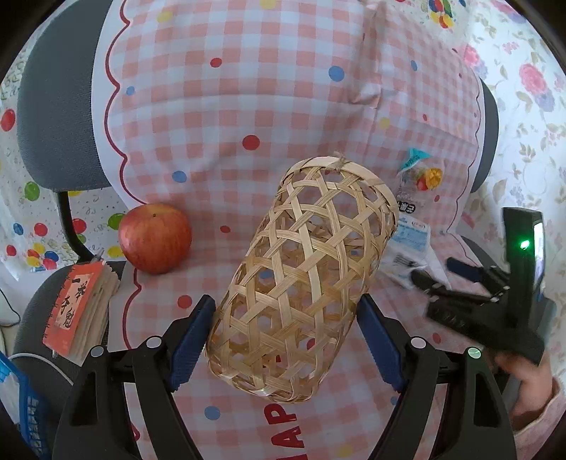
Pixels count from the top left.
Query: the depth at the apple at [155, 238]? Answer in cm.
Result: About 17.7 cm.
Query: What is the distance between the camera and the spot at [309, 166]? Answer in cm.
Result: About 12.2 cm.
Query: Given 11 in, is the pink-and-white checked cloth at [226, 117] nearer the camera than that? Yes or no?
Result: Yes.
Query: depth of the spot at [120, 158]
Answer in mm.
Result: About 154 mm.
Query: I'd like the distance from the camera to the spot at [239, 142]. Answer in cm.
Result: About 17.3 cm.
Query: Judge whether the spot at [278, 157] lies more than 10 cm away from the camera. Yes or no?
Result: Yes.
